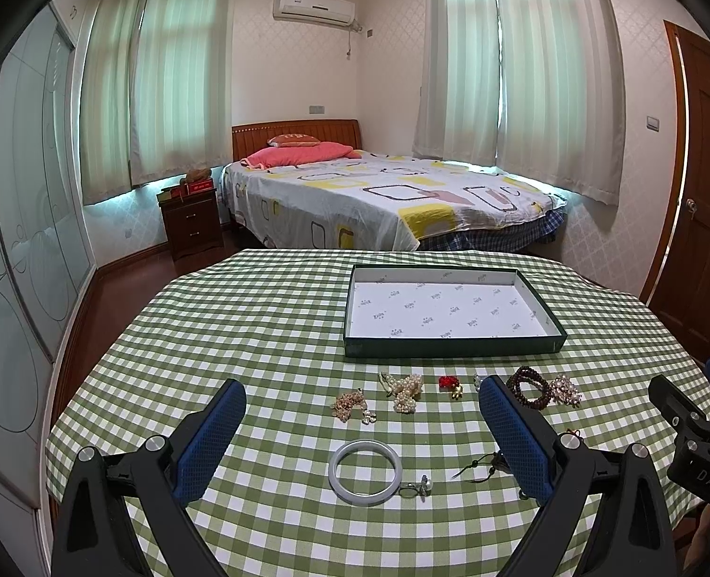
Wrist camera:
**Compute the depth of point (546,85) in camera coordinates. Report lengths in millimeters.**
1160 mm

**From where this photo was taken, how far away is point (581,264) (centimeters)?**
146.6 cm

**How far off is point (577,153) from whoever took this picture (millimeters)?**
1211 mm

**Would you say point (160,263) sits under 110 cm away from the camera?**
no

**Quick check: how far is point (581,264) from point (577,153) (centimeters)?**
72.5 cm

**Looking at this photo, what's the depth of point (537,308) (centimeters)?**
43.2 cm

